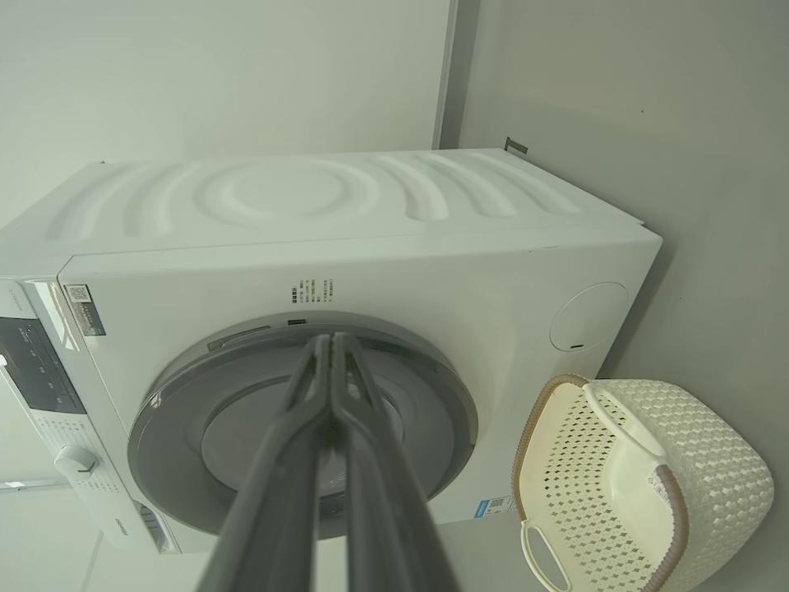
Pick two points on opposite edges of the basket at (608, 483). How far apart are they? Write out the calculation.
True size ≈ 30.8 cm
Opposite edges: (513, 483), (773, 483)
Size in pixels = 773 - 513 = 260 px
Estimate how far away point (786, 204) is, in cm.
36.6
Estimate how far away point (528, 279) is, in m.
0.473
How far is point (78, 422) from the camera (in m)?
0.508
